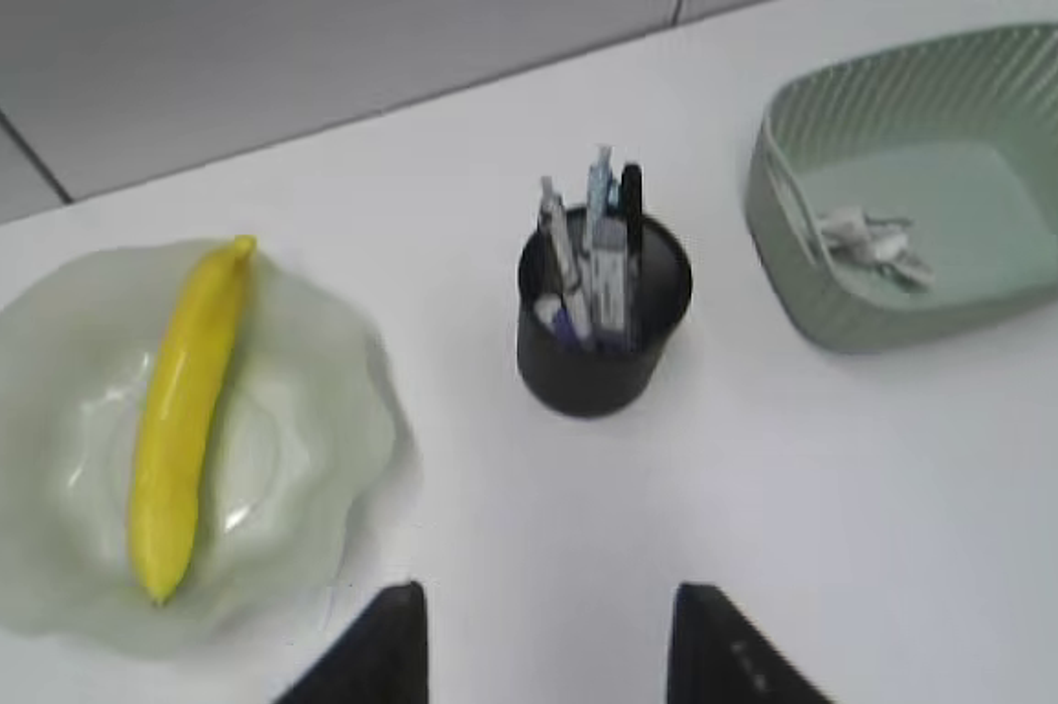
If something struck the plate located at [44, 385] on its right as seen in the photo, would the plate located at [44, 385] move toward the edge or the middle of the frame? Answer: the edge
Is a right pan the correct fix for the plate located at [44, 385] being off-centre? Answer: no
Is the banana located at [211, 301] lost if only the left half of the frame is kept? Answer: no
